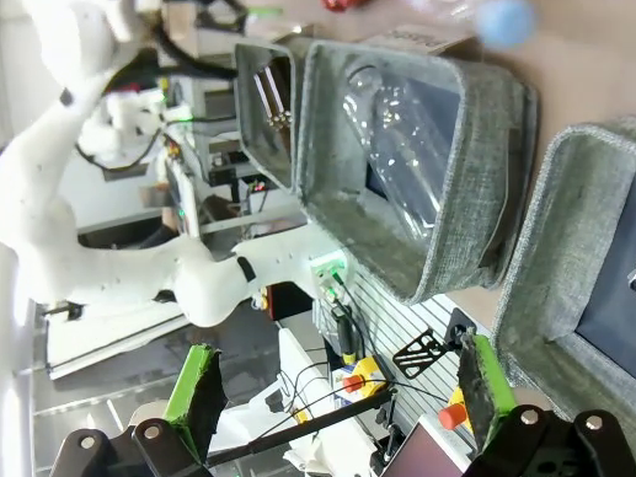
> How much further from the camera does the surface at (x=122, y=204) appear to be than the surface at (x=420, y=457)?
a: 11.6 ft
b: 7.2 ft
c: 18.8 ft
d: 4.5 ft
a
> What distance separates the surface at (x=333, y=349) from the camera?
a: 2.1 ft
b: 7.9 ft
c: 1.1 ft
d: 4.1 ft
d
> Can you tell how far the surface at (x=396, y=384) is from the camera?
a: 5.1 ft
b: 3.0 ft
b
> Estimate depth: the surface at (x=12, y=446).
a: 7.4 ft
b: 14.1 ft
a
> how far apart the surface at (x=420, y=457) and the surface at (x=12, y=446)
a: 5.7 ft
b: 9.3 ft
b
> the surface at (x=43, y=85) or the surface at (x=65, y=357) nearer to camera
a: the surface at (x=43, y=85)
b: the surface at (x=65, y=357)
b
